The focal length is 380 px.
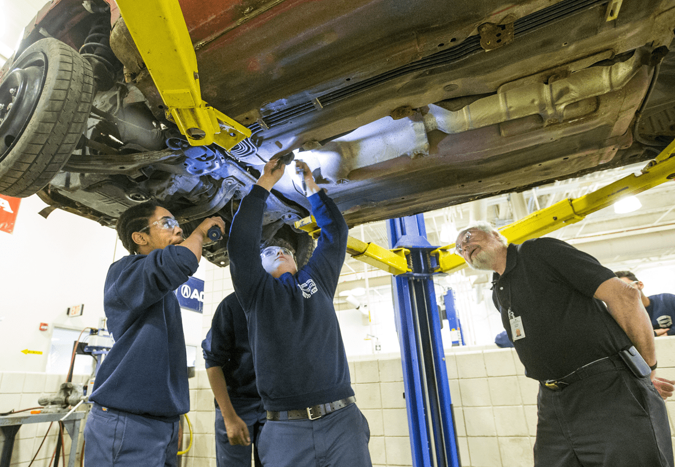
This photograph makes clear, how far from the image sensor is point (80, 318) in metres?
5.88

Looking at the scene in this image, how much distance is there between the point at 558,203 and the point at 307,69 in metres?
2.01

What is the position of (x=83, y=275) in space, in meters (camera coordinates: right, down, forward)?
(-4.04, 0.67, 6.10)

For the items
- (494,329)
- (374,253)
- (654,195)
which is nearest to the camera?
(374,253)

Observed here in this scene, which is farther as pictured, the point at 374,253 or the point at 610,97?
the point at 374,253

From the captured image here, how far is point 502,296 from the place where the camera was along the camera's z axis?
206 cm

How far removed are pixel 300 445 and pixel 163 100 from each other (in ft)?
4.41

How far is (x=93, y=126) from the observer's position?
1715 mm

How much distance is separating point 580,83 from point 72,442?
426cm

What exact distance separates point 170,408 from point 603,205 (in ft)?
8.73

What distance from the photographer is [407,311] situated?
3249 mm

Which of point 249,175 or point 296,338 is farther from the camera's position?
point 249,175

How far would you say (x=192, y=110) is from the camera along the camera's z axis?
133cm

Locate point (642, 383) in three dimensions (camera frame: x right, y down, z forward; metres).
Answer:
(1.27, 0.62, 1.57)

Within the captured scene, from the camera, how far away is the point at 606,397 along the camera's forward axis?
1.57 metres

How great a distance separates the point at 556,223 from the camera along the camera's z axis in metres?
2.61

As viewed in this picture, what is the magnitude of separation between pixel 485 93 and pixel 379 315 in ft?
48.8

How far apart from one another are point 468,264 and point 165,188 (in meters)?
1.89

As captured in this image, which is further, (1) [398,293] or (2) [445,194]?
(1) [398,293]

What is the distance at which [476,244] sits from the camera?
7.25 feet

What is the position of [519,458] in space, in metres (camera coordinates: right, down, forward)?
(1.49, 1.85, 3.10)

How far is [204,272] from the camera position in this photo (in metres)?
6.71

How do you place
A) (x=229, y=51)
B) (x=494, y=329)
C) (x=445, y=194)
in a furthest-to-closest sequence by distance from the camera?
(x=494, y=329) → (x=445, y=194) → (x=229, y=51)
